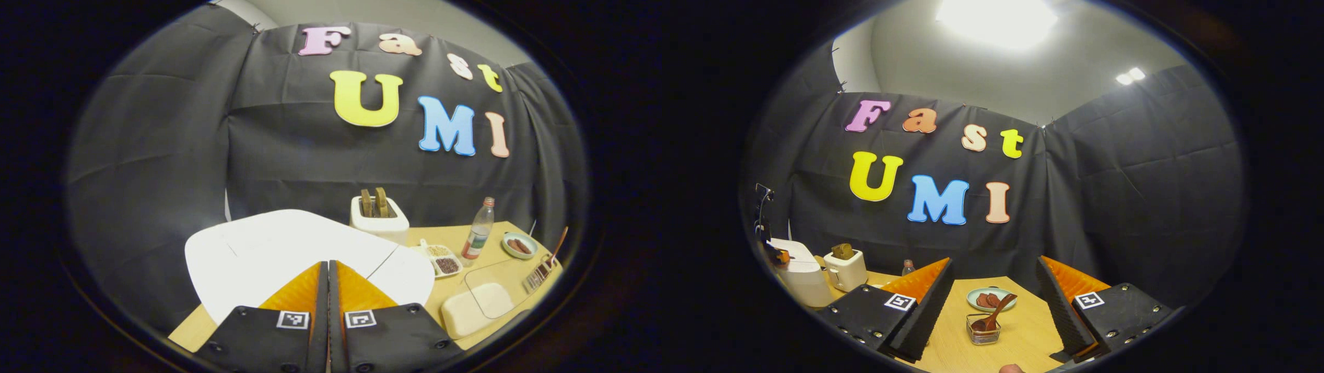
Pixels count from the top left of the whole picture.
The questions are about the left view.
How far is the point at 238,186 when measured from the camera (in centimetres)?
82.0

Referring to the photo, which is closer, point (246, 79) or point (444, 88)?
point (444, 88)

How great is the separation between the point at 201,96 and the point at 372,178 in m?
0.946

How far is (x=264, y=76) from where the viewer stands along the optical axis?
72.1 cm

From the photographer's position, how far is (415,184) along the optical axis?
29.35 inches

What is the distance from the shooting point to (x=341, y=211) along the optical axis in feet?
2.610

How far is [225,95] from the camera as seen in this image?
27.44 inches

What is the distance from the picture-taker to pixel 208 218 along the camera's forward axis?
27.93 inches

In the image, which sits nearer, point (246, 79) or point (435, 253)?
point (435, 253)

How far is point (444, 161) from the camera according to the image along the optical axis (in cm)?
71.1

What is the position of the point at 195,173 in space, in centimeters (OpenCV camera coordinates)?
(-62.5, -6.9, 62.1)

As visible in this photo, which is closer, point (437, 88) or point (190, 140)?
point (190, 140)

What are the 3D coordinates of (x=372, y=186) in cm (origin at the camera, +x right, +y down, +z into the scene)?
(18.6, 0.3, 76.5)

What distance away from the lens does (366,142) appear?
0.733 metres

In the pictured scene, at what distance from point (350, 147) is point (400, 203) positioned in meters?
0.370

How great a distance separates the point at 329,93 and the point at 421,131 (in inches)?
18.83

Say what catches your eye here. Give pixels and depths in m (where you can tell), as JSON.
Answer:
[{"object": "bottle", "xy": [479, 229]}, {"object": "table", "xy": [450, 236], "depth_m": 0.542}, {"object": "white toaster", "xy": [378, 219], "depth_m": 0.410}, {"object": "rice cooker", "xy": [280, 251]}]

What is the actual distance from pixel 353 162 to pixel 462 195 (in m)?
0.625
